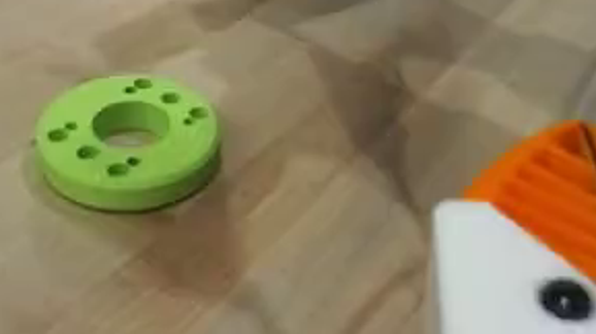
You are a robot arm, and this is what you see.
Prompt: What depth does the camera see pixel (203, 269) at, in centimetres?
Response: About 35.8 cm.

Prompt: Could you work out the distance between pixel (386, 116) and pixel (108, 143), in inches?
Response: About 6.3 in.

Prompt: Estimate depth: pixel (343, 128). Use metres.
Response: About 0.445 m.

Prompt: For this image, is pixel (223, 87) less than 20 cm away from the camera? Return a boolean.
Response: False

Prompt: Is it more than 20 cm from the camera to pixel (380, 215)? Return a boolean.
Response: True

